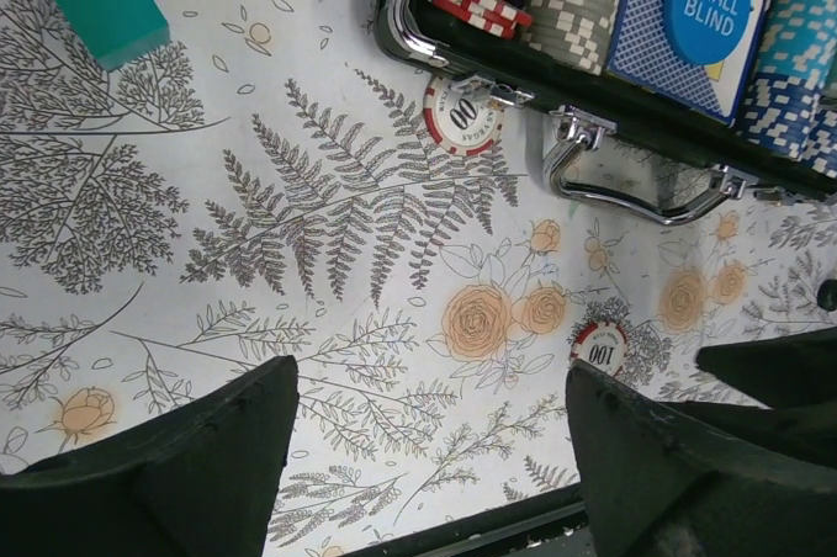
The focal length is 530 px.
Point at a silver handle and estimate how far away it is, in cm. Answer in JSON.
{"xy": [583, 130], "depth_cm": 23.3}
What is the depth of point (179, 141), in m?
0.198
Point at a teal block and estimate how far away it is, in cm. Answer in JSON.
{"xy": [118, 25], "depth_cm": 16.3}
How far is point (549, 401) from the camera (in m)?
0.304
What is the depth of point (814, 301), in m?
0.391
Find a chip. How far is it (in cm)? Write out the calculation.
Pixel: (464, 122)
Opposite edges: (424, 102), (496, 141)
Size in pixels = √((496 − 424)² + (141 − 102)²) = 82 px
Actual size ≈ 3.9 cm
Depth = focal length × actual size / size in pixels = 530 × 3.9 / 82 = 25.2 cm
